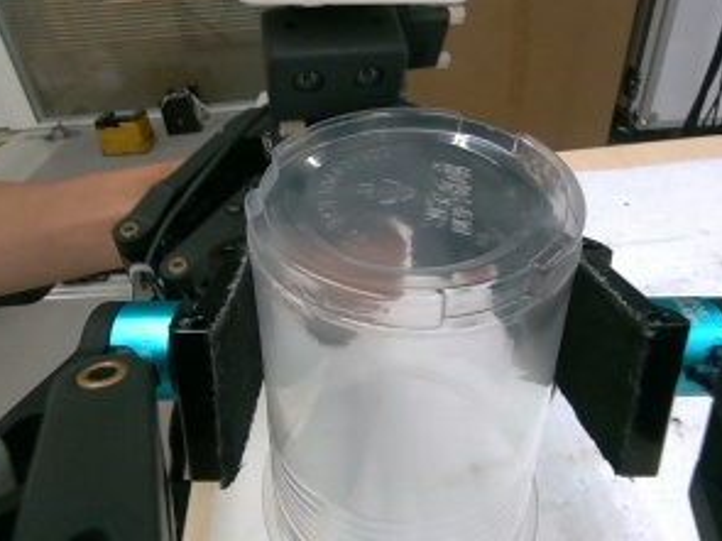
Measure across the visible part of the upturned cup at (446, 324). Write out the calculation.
Real size ≈ 5.0 cm
Endpoints: (260, 324), (564, 324)
Size in the image = 564 - 260 = 304 px
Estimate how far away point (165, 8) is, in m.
2.092
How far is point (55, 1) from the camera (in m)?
2.039
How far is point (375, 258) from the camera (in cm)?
7.9
